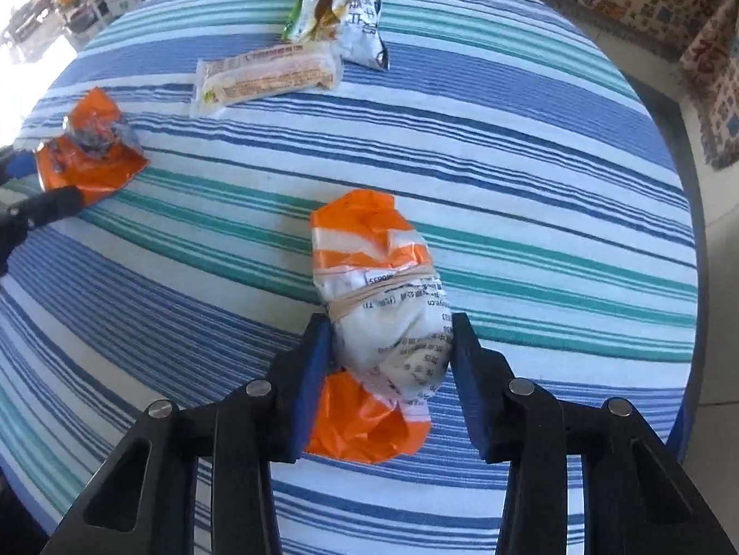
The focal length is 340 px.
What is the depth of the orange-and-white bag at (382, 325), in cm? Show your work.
Real size ~ 3.8 cm
Opposite edges: (333, 325), (450, 327)
Apparent size = sqrt((450 - 333)**2 + (327 - 325)**2) = 117 px
Depth = focal length * real size / apparent size = 340 * 3.8 / 117 = 11.0 cm
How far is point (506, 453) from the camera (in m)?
0.06
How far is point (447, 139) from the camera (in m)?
0.17
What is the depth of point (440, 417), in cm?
11.9
